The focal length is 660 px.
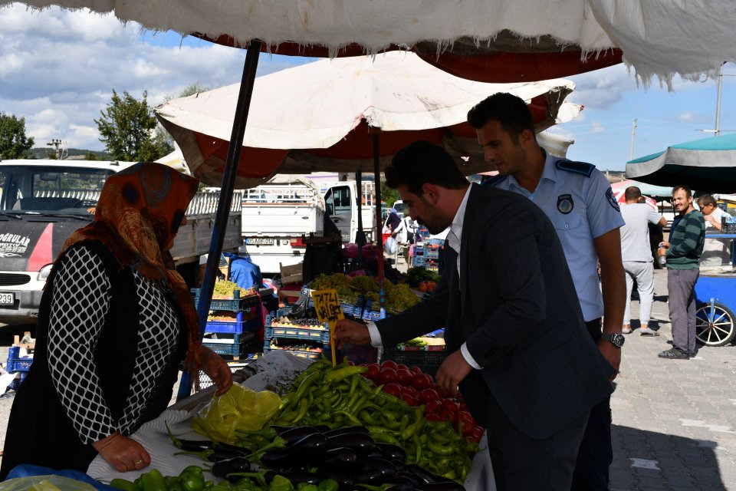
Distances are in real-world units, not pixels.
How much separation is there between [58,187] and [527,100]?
7.29 meters

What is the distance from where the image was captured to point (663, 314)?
42.6 feet

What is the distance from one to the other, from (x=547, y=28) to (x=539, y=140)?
694 centimetres

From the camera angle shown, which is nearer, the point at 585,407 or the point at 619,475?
the point at 585,407

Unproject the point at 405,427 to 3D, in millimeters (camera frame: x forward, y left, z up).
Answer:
(2805, -159, -779)

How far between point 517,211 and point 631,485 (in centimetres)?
353

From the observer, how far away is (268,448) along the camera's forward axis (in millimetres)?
2422

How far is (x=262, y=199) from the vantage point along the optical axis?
719 inches

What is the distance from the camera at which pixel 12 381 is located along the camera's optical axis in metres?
6.67

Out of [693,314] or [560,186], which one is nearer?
[560,186]

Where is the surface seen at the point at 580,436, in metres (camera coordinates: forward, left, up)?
(2.44, -0.79, -0.71)

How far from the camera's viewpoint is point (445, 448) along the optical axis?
8.77 feet

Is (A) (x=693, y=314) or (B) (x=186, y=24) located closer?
(B) (x=186, y=24)

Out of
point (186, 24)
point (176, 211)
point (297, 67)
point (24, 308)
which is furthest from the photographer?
point (24, 308)

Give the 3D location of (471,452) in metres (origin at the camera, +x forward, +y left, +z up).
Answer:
(2.88, -0.46, -0.91)

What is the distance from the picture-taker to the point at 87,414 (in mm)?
2322

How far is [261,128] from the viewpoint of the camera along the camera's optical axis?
489 cm

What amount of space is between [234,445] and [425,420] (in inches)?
33.6

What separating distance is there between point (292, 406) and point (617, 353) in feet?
5.06

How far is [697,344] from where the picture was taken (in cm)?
1025

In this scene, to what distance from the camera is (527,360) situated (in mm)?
2346

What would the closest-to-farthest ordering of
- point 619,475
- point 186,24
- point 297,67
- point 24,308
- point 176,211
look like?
1. point 186,24
2. point 176,211
3. point 619,475
4. point 297,67
5. point 24,308

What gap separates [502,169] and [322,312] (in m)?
1.19
